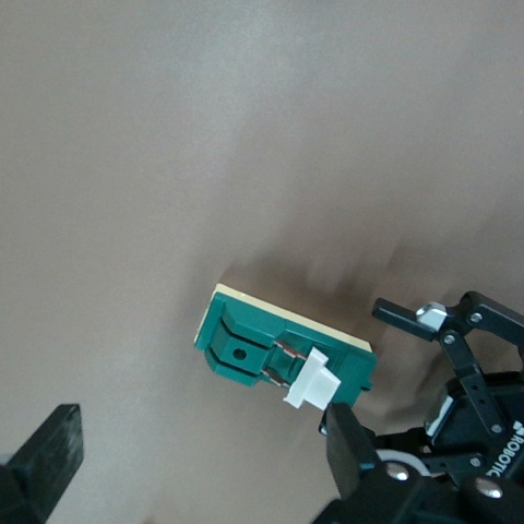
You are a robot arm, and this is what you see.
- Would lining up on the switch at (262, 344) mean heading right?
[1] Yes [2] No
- 1
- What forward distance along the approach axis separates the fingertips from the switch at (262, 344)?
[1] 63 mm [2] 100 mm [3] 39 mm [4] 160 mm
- 2
